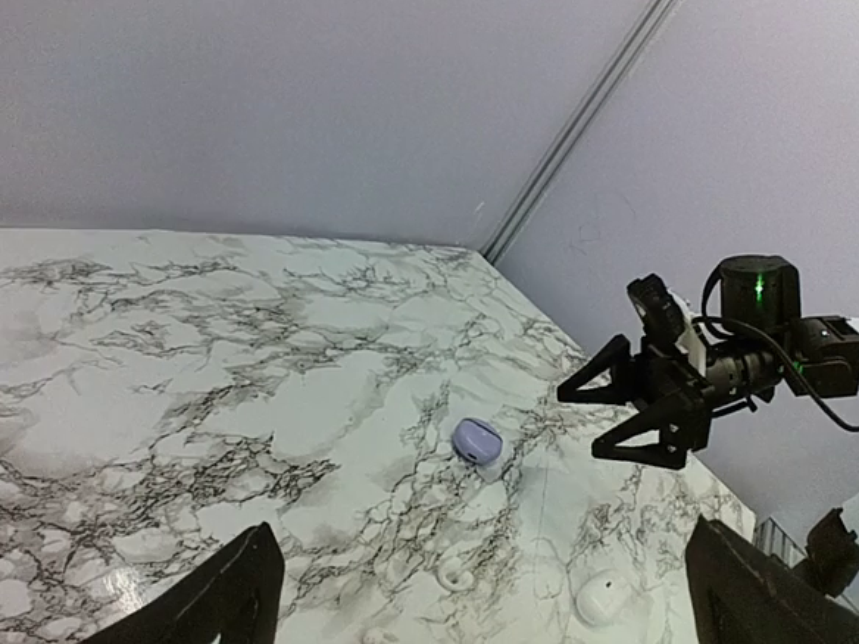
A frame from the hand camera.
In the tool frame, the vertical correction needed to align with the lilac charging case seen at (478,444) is 0.220 m down.
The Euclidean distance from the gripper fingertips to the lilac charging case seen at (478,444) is 0.363 m.
